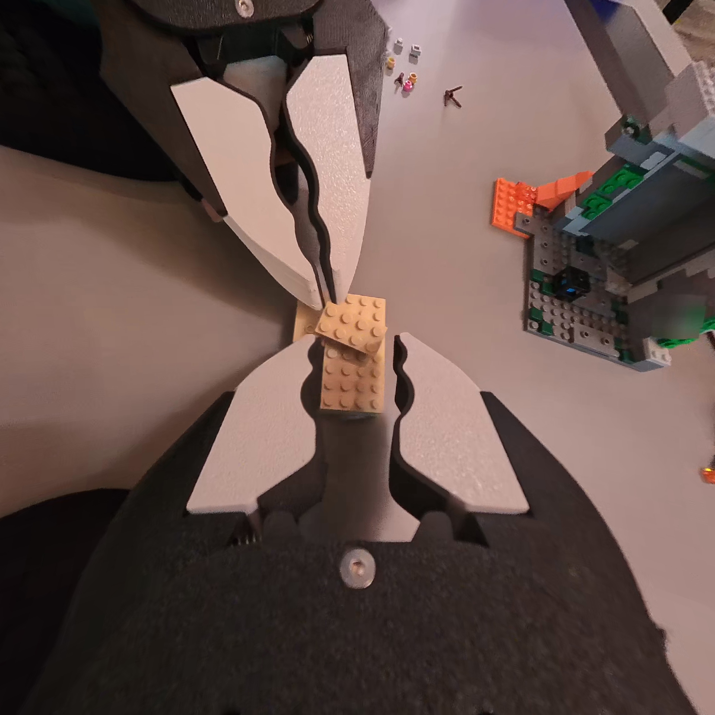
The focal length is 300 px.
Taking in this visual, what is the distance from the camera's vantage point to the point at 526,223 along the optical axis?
0.23 m

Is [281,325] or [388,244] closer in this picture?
[281,325]

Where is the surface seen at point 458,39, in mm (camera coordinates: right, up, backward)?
(100, 316, -298)

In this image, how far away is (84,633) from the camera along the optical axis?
0.04m

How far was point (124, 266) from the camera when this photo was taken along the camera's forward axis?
157 millimetres

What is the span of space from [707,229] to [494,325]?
0.463ft

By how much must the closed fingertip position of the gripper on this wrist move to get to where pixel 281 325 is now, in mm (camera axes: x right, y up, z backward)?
(-42, 9, -23)

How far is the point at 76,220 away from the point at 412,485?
0.21 meters

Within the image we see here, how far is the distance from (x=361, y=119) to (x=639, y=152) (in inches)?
6.99

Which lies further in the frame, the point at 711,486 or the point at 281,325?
the point at 711,486

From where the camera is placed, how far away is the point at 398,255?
0.654 feet

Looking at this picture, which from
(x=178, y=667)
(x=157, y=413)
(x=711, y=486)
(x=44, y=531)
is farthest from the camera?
(x=711, y=486)

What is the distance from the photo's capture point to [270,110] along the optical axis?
12.9cm

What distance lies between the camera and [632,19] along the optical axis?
41.2cm

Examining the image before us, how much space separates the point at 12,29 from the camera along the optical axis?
0.16 meters

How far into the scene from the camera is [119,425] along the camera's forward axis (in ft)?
0.44

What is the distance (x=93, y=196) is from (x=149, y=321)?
8.3 centimetres

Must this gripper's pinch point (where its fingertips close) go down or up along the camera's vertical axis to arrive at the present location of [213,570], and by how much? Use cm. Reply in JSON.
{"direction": "down", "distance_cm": 4.3}

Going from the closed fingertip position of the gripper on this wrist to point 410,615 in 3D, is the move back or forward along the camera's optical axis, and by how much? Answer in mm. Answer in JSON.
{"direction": "back", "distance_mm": 100}

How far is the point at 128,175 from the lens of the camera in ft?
0.56

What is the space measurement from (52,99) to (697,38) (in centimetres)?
448.2

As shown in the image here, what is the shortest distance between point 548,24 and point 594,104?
0.427 ft

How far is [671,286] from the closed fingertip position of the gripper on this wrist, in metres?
0.22

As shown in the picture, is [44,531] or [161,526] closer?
[161,526]

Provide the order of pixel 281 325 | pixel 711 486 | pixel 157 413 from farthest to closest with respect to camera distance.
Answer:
pixel 711 486, pixel 281 325, pixel 157 413

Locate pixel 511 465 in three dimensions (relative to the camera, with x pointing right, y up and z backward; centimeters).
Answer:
(3.6, -2.5, -7.1)

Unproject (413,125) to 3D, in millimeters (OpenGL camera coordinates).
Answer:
(45, 188, -243)
